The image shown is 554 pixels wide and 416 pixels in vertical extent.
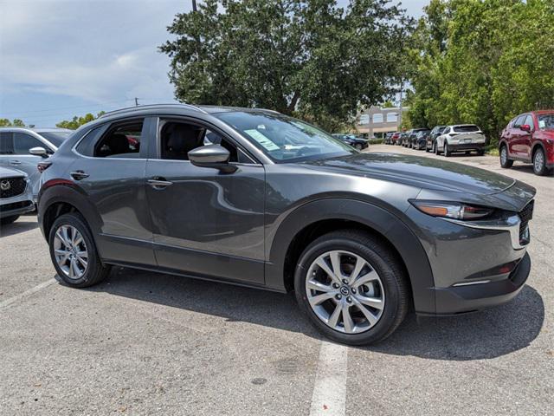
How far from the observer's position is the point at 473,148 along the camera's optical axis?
68.9ft

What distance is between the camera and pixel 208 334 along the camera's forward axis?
3441 millimetres

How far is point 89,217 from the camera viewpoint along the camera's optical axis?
4312 millimetres

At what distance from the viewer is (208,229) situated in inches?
140

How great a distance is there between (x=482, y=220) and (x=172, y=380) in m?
2.15

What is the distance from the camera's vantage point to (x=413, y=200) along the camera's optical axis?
2.83 meters

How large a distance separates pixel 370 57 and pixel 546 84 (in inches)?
338

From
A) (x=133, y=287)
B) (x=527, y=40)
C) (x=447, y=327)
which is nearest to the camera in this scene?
(x=447, y=327)

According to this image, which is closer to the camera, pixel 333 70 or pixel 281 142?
pixel 281 142

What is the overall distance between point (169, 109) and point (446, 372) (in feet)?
9.76

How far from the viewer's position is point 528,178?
436 inches

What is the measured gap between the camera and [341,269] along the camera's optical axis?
3.11 meters

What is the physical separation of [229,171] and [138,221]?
3.50 feet

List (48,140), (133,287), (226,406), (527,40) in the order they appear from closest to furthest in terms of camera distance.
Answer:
(226,406) → (133,287) → (48,140) → (527,40)

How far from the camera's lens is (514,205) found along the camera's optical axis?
116 inches

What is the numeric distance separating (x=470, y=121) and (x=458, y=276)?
1036 inches

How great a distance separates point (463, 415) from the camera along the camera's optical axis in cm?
235

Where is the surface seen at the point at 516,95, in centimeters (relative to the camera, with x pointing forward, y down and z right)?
(2100, -520, 1110)

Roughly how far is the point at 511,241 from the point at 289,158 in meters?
1.65

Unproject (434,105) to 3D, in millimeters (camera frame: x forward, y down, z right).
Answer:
(37000, -8382, 12838)

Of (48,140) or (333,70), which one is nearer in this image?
(48,140)

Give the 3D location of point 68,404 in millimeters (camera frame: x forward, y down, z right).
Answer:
(2592, 1122, -1192)
